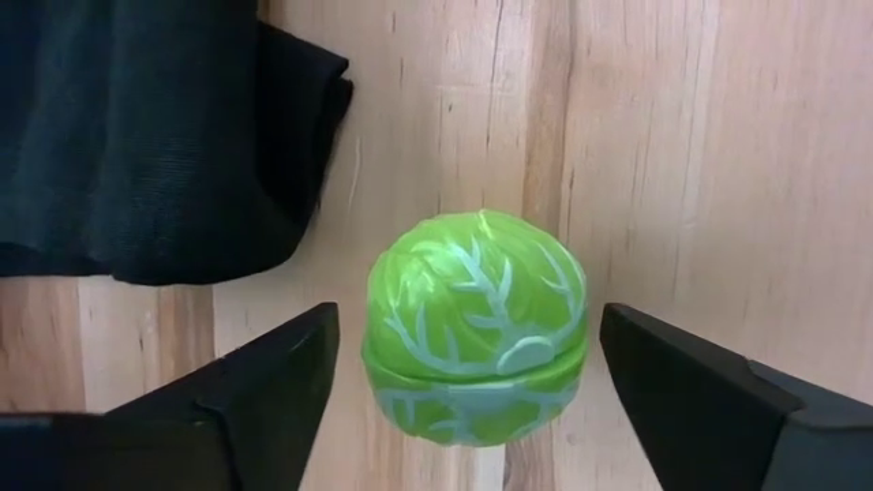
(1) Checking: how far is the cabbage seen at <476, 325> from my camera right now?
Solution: ~0.076 meters
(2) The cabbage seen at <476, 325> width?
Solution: ~0.041 meters
